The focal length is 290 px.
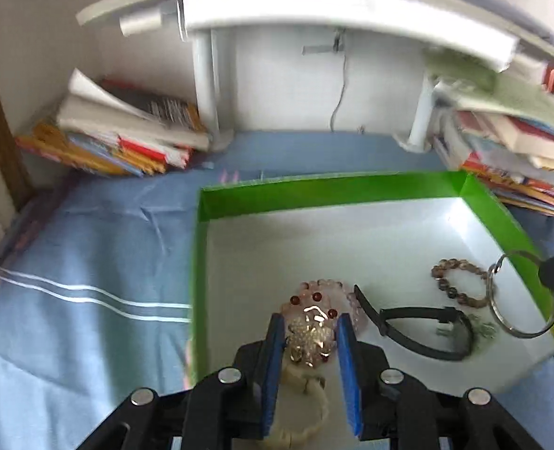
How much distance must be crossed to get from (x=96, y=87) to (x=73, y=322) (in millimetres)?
260

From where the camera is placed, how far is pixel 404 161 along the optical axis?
426 mm

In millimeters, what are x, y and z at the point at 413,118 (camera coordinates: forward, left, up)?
(493, -258, 214)

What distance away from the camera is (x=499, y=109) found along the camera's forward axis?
8.16 inches

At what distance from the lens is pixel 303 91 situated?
0.47 meters

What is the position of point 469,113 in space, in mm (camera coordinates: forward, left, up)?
(311, -257, 161)

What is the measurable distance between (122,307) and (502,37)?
40.2 centimetres

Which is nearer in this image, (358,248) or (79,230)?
(358,248)

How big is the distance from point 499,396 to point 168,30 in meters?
0.64

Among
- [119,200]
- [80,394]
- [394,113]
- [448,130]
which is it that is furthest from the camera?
[394,113]

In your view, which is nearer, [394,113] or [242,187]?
[242,187]

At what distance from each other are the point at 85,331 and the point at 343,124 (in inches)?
20.17

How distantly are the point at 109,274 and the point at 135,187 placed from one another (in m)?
0.14

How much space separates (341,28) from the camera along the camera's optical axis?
365 mm

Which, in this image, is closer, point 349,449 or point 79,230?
point 349,449

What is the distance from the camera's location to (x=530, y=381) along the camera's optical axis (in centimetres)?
15.6

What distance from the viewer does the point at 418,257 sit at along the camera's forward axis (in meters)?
0.27

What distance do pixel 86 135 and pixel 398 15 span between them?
399mm

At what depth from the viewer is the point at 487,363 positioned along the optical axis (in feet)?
0.58

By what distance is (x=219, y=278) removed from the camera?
25.5cm

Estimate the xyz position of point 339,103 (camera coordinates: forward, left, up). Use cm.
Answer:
(48.3, -10.7, 22.1)

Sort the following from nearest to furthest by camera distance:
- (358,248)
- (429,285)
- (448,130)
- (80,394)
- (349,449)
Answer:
(349,449) → (80,394) → (429,285) → (358,248) → (448,130)

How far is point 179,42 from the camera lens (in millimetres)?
394
